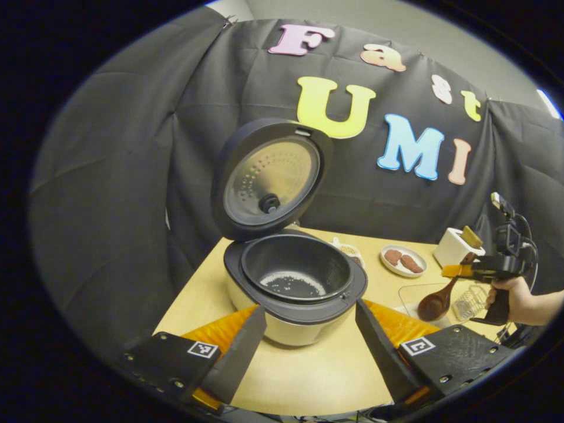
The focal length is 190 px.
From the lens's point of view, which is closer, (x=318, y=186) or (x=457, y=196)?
(x=318, y=186)

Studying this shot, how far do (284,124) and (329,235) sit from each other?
619mm

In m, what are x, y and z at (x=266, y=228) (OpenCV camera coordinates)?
(-0.035, 0.042, 0.415)

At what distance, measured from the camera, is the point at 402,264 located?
1.935 ft

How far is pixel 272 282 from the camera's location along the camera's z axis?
0.406 m

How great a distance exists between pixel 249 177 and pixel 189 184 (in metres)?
0.622

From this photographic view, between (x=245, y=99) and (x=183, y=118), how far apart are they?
0.992ft

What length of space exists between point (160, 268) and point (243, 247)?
2.148 ft

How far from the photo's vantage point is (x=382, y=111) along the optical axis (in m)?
0.651

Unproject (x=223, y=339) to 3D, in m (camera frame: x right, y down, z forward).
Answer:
(-0.039, 0.086, 0.084)

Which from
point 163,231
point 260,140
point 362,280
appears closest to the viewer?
point 260,140

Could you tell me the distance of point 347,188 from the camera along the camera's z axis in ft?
2.610

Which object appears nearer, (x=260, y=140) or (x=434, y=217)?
(x=260, y=140)

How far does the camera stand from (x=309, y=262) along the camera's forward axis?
435 millimetres

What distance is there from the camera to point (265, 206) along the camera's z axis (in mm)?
375

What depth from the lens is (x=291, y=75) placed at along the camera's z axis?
24.08 inches

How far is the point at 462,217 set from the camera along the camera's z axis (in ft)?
2.649

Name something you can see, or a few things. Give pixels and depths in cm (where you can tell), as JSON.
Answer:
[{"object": "rice cooker", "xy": [296, 293]}, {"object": "spoon", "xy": [433, 305], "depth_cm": 26.9}, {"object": "clear box", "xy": [410, 291]}]
